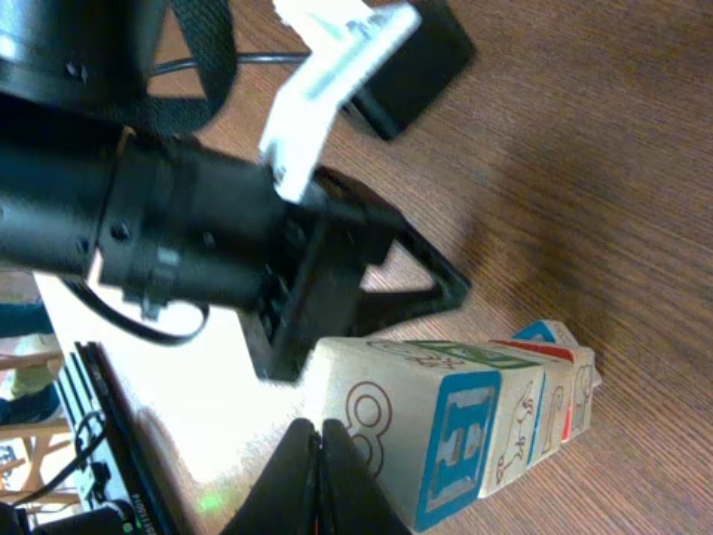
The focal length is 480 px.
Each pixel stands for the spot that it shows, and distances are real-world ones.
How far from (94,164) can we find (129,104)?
0.067 feet

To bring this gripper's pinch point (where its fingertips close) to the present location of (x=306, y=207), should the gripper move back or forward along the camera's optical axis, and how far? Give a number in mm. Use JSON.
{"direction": "forward", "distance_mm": 56}

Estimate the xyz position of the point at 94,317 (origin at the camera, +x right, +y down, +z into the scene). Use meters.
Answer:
(-0.270, 0.051, 0.475)

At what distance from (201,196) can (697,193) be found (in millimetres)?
187

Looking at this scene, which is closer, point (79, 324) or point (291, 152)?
point (291, 152)

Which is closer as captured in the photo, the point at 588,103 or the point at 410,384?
the point at 410,384

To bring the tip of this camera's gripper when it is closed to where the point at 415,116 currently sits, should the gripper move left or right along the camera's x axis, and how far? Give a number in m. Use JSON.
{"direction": "right", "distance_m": 0.027}

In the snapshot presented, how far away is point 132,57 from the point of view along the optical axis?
123 millimetres

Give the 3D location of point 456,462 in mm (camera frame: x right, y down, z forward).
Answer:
(20, 39, 98)

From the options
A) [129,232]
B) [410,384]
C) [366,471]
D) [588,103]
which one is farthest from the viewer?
[588,103]

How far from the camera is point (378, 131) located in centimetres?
16.3

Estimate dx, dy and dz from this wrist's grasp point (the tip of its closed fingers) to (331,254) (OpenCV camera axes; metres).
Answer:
(0.000, -0.038, 0.051)

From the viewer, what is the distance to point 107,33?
0.373 ft

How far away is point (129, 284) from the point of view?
151mm

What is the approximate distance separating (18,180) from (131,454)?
13.23 inches

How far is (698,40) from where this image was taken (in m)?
0.202

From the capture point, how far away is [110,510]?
34.7 cm

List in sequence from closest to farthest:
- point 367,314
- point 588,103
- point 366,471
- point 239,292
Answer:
point 366,471 < point 239,292 < point 367,314 < point 588,103

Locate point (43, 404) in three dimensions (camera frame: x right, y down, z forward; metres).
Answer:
(-1.033, 0.455, 1.506)

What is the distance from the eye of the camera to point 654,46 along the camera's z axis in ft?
0.690

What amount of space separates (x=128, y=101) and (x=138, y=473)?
1.153 ft

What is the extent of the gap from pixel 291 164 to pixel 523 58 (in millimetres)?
152

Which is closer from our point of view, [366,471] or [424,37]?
[366,471]

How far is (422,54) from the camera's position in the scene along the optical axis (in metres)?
0.156

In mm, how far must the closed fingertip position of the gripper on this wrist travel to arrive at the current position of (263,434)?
242

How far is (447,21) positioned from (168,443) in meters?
0.362

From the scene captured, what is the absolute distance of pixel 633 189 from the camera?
0.209m
